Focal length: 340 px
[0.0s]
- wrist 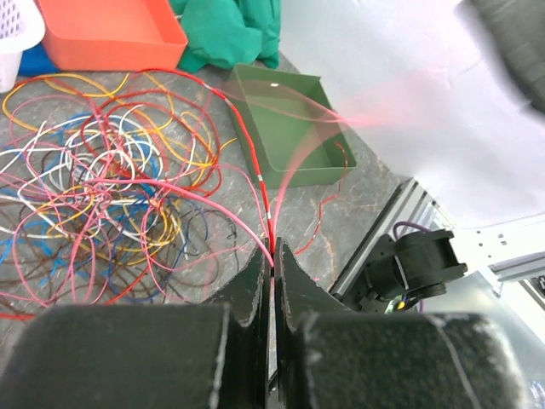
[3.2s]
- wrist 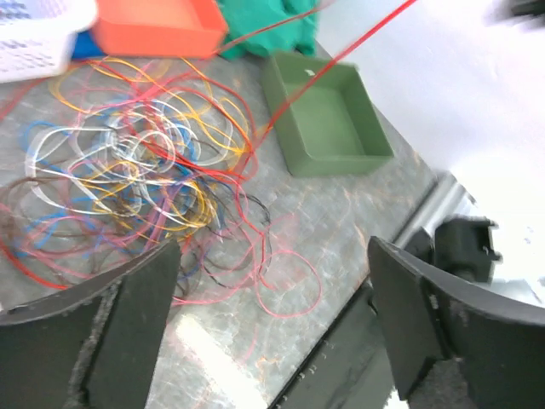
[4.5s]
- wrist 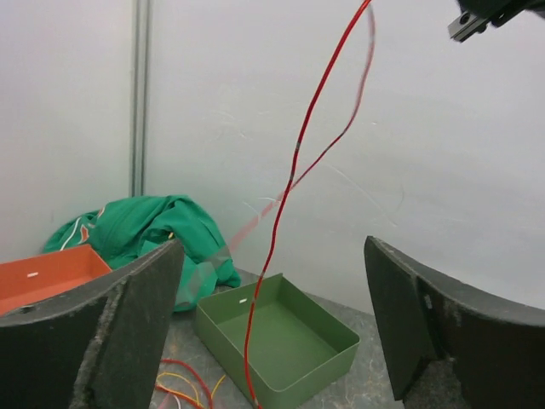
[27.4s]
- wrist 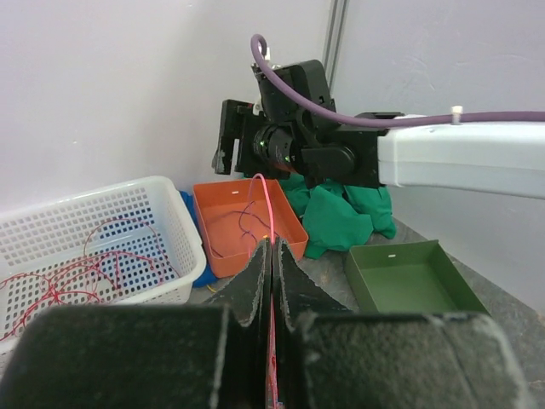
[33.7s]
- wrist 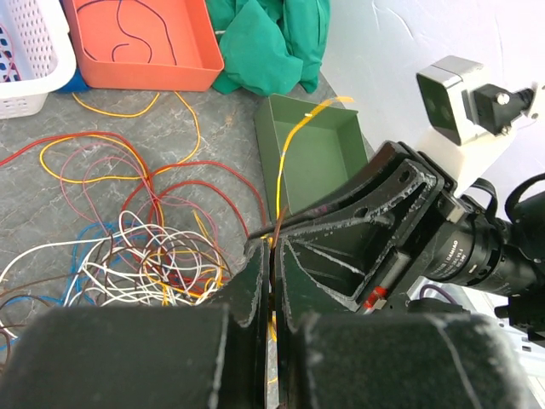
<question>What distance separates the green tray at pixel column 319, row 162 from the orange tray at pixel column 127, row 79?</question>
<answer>About 33.1 centimetres.</answer>
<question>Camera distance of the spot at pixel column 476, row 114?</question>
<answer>About 17.9 centimetres.</answer>
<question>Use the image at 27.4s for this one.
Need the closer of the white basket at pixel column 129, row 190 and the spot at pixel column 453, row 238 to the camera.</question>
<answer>The white basket at pixel column 129, row 190.</answer>
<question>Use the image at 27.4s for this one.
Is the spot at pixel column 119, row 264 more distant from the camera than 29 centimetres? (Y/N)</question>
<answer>Y.</answer>
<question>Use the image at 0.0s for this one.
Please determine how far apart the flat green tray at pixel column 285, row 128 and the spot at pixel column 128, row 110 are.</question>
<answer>About 27.0 centimetres.</answer>
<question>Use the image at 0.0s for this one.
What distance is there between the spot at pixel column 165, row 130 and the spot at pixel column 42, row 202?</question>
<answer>About 18.5 centimetres.</answer>
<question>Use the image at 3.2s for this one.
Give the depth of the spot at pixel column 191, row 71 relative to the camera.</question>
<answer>About 51.9 centimetres.</answer>
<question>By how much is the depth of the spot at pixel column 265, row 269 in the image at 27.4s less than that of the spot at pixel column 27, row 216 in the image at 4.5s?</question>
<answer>50.5 centimetres.</answer>
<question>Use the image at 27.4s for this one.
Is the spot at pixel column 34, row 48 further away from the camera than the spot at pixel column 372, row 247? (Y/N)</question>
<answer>N.</answer>
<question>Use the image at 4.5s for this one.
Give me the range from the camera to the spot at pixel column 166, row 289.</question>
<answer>About 12.4 centimetres.</answer>
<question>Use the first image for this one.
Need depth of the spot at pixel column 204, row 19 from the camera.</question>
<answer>About 50.3 centimetres.</answer>
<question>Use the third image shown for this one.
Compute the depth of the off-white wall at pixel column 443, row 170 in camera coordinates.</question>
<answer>About 60.1 centimetres.</answer>
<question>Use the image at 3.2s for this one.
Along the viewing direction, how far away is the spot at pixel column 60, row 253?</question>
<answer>About 33.8 centimetres.</answer>
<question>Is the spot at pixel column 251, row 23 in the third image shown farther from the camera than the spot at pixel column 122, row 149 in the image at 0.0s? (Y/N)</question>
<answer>Y.</answer>
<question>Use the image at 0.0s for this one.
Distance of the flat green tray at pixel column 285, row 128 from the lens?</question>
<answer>About 61.5 centimetres.</answer>
